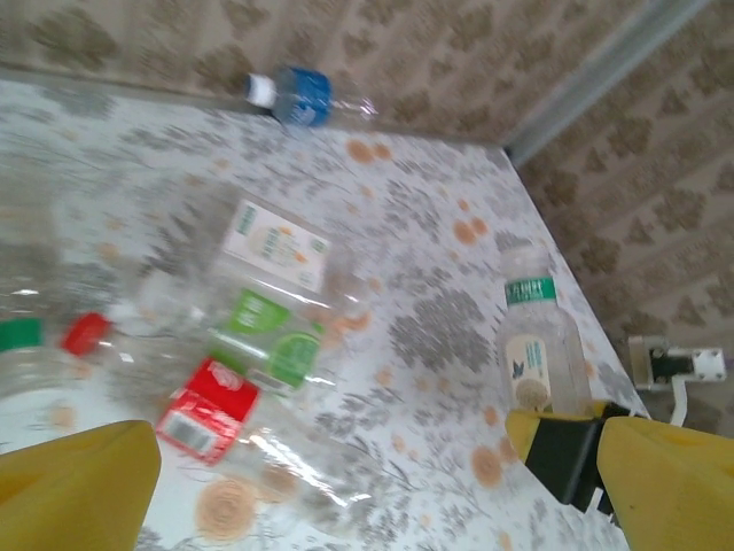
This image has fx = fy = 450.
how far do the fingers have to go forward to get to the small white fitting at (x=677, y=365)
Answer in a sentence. To be level with the small white fitting at (x=677, y=365), the gripper must still advance 6.4 inches.
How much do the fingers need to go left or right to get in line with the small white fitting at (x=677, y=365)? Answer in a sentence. The lateral move that lines the hand up with the small white fitting at (x=677, y=365) is 7.7 inches to the right.
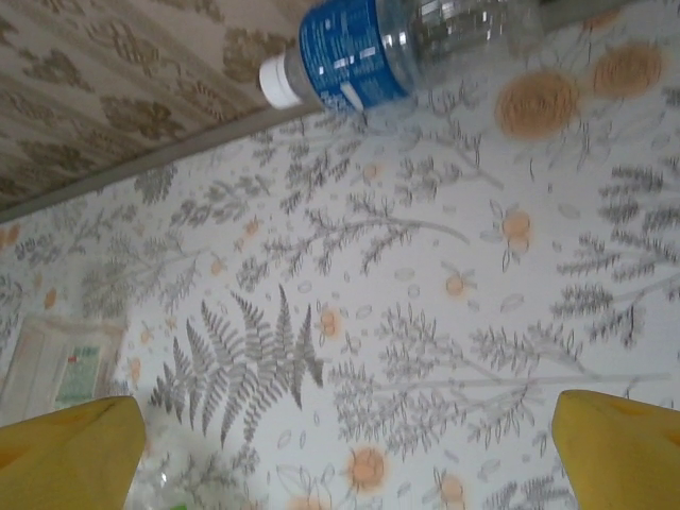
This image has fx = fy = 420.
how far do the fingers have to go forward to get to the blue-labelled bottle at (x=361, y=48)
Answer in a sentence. To be level with the blue-labelled bottle at (x=361, y=48), the gripper must still advance 6.5 inches.
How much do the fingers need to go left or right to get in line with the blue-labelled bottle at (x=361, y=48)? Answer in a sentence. The lateral move that lines the hand up with the blue-labelled bottle at (x=361, y=48) is 0.4 inches to the right.
